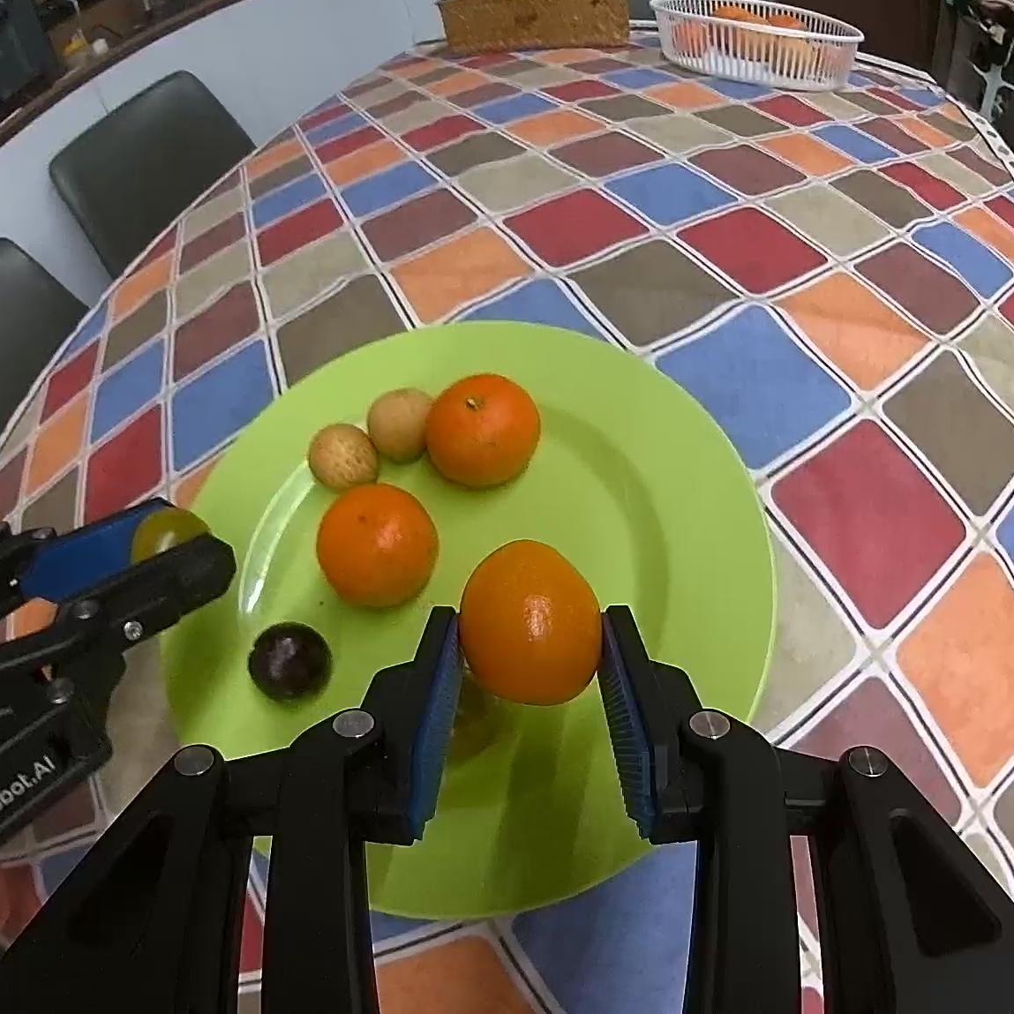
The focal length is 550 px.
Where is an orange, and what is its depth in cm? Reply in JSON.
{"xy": [531, 622], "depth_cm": 10.6}
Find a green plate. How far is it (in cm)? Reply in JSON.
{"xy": [664, 485], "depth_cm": 18.3}
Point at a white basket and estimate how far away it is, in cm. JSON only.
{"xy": [754, 40], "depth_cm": 41.5}
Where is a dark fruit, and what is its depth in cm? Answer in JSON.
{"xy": [290, 659], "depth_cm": 15.4}
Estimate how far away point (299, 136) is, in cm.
51.2
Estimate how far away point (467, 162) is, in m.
0.375
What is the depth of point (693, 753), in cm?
7.2
